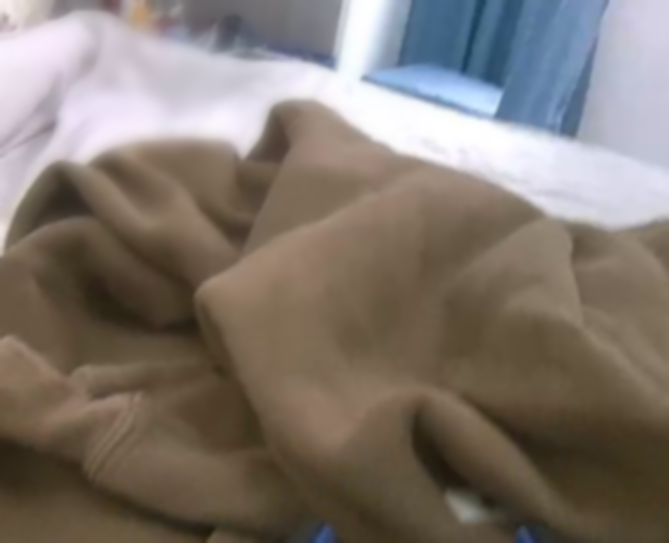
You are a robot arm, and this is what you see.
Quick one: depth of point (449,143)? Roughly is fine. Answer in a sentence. The depth is 0.76 meters.
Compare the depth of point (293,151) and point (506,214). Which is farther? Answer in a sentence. Point (293,151) is the more distant one.
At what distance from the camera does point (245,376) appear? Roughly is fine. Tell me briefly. Somewhere near 0.24 meters.
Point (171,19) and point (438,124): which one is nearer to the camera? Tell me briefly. Point (438,124).
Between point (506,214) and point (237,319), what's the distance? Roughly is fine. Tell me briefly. Close to 0.14 meters.
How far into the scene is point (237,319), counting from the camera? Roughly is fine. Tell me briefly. 0.25 meters or so.
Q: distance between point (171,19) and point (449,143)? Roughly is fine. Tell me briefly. Roughly 0.97 meters in a straight line.
